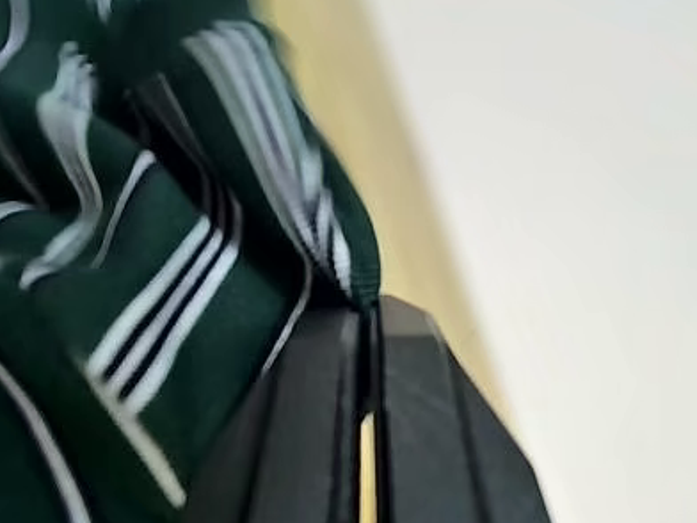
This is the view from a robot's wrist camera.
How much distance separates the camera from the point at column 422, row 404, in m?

That's 0.068m.

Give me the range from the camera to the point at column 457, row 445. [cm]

Close to 6.5cm.

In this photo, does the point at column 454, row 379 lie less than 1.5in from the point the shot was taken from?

no

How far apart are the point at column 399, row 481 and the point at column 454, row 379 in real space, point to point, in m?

That's roughly 0.017m.

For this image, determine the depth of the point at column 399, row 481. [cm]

Close to 6.1cm.

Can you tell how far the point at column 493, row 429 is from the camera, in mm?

Maybe 67mm.

